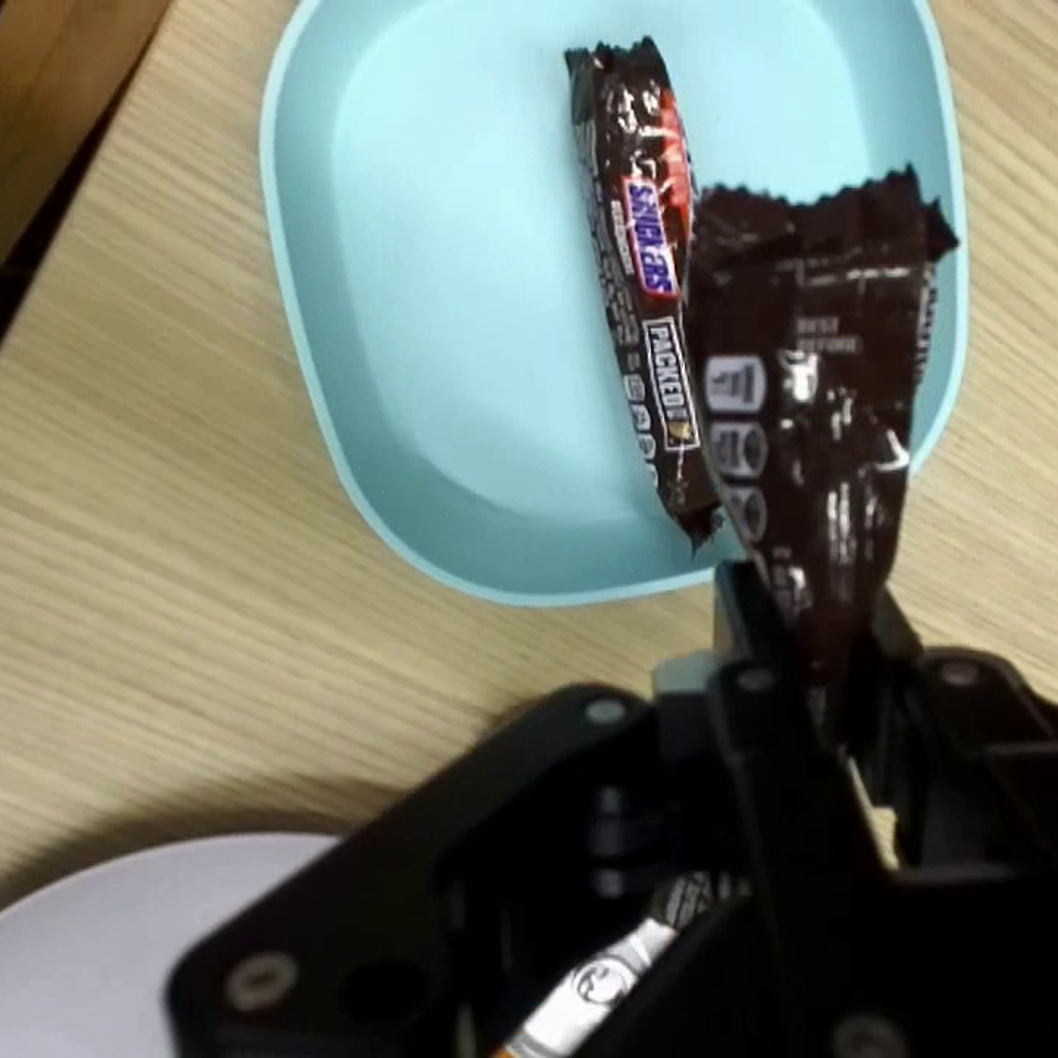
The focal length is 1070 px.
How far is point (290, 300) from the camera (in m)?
0.275
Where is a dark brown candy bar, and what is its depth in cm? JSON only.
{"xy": [629, 134], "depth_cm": 27.8}
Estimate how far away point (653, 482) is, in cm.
33.4
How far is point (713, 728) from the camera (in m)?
0.117
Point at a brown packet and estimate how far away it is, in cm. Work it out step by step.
Pixel: (811, 274)
Endpoints: (704, 413), (909, 454)
Size in the image = sqrt((909 - 704)**2 + (454 - 413)**2) = 209 px
Physical size ~ 2.7 cm
Distance = focal length * physical size / size in the image = 1070 * 2.7 / 209 = 13.8 cm
